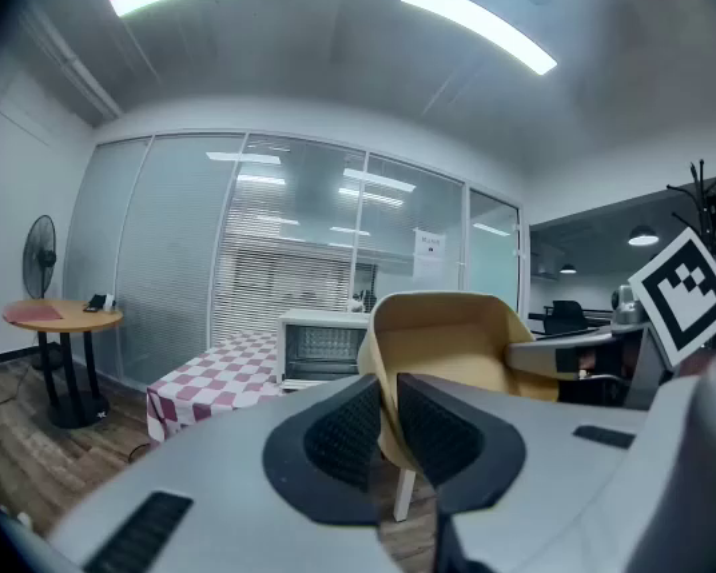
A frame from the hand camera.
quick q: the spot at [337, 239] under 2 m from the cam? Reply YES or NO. YES
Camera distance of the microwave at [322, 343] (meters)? 0.95 m
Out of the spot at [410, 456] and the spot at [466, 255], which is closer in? the spot at [410, 456]
